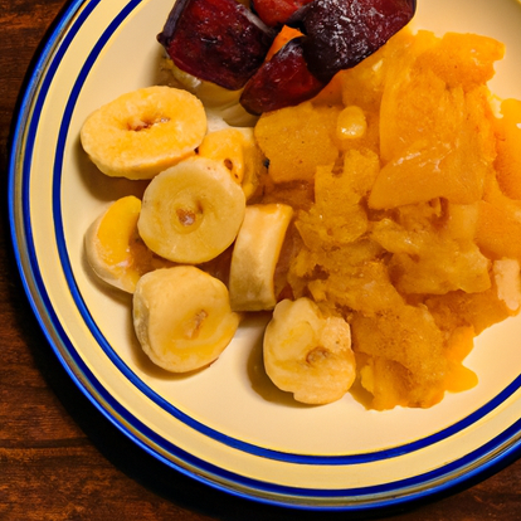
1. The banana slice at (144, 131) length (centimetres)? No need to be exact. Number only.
4
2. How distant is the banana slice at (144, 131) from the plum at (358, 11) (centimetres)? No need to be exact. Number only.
8
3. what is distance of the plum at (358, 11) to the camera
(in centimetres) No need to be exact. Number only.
28
